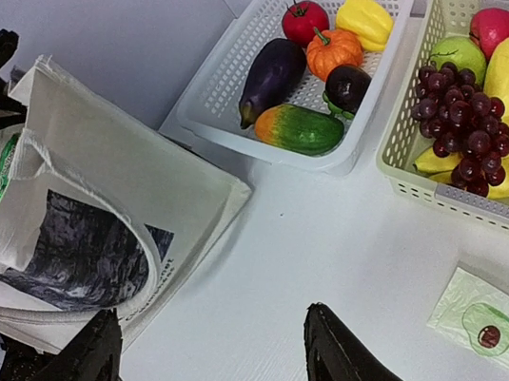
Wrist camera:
Does a 10 centimetres forward stroke of the gripper carry the fingertips past the beige basket at [410, 93]? Answer yes or no.
Answer: no
What direction should the gripper shift laterally to get farther from the grapes at [456, 126]?
Answer: left
On which side of the beige basket at [410, 93] do the gripper's jaws appear in the photo, left or right?
Answer: left
i'm wondering: would 10 centimetres forward leave the fingertips short of the grapes at [456, 126]? Answer yes or no.
Answer: yes
